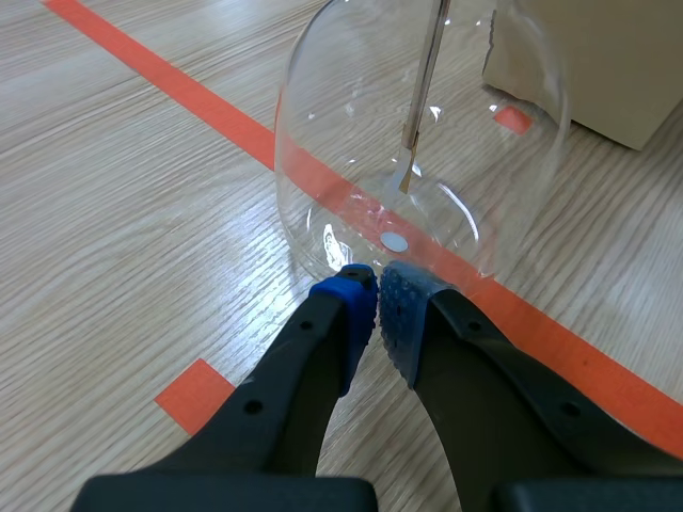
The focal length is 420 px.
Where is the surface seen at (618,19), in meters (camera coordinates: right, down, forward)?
(0.126, -0.114, 0.192)

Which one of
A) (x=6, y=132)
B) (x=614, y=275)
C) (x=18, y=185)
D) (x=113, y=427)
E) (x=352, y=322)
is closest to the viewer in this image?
(x=352, y=322)

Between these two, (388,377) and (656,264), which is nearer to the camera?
(388,377)

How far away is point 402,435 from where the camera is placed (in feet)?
0.44

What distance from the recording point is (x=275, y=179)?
7.97 inches

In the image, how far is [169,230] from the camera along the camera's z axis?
184mm

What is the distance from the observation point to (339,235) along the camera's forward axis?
0.569 feet

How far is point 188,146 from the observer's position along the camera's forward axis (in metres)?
0.22

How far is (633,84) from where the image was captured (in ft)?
0.67

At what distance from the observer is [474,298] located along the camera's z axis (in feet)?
0.54

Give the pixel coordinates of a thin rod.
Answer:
[421, 97]

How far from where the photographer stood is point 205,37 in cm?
28.1

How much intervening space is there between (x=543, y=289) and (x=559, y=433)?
12.0cm

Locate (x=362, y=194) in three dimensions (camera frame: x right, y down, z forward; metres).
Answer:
(0.008, -0.031, 0.188)

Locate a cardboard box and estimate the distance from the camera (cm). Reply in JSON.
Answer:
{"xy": [598, 63], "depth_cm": 20.8}

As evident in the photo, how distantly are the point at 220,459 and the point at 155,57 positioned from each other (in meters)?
0.28

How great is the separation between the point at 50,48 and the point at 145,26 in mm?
61

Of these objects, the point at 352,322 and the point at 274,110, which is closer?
the point at 352,322

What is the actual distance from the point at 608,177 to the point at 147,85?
26.1 centimetres
